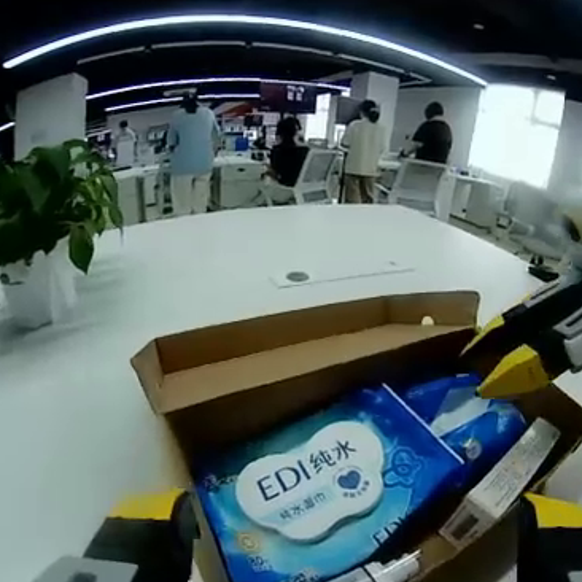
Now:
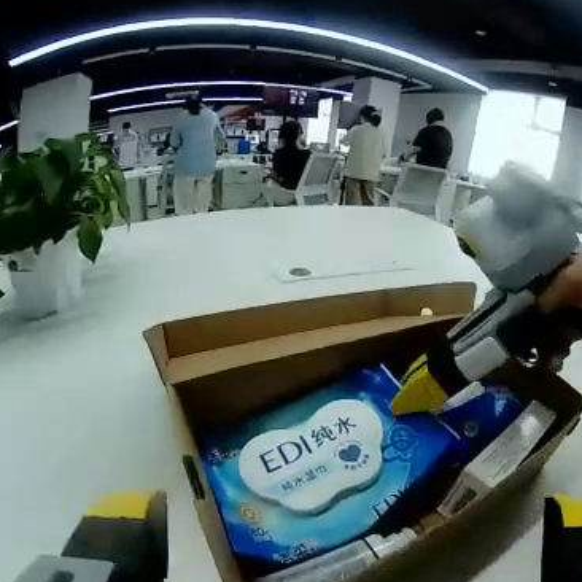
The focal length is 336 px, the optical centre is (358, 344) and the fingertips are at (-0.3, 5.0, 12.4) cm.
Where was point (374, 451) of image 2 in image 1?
[374, 476]
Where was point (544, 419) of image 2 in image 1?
[548, 438]
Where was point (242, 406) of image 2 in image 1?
[239, 428]
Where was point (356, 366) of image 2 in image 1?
[357, 385]
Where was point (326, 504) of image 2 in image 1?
[325, 533]
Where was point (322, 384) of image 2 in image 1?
[320, 404]
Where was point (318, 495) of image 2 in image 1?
[317, 523]
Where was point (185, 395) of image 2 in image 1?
[178, 419]
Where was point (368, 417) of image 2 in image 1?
[368, 440]
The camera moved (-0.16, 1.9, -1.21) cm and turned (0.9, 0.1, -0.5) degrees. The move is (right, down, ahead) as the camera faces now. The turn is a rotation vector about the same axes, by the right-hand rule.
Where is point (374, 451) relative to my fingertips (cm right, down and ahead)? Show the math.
Same point in image 1: (374, 476)
Lens distortion: too large to triangulate
Depth ≈ 22.9 cm
Right of the camera ≈ 1.1 cm
Down from the camera ≈ 7.6 cm
From the fingertips = (right, down, depth) - fingertips = (1.1, 7.6, 22.9) - (-0.3, 5.0, 12.4) = (1.4, 2.6, 10.5) cm
If I closed now, would that point be between the fingertips? no
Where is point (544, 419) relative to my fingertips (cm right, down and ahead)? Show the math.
Same point in image 1: (548, 438)
Lens distortion: too large to triangulate
Depth ≈ 24.8 cm
Right of the camera ≈ 15.8 cm
Down from the camera ≈ 6.3 cm
From the fingertips = (right, down, depth) - fingertips = (15.8, 6.3, 24.8) - (-0.3, 5.0, 12.4) = (16.1, 1.3, 12.4) cm
If I closed now, would that point be between the fingertips? no
